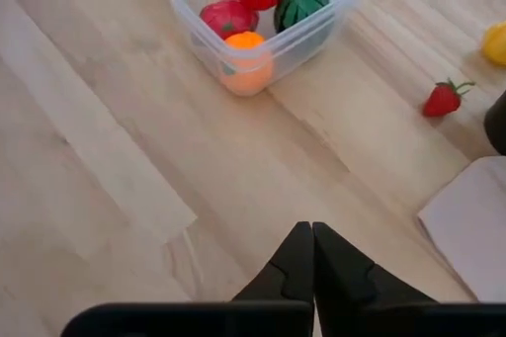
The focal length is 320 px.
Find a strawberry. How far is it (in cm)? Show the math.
Location: (442, 104)
Endpoints: (434, 89), (459, 106)
Size in the image = √((459 − 434)² + (106 − 89)²) = 30 px
Actual size ≈ 3.2 cm
Distance = focal length × actual size / size in the image = 320 × 3.2 / 30 = 34.1 cm
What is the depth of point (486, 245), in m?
0.302
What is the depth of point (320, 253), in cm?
8.7
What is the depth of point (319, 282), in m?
0.092
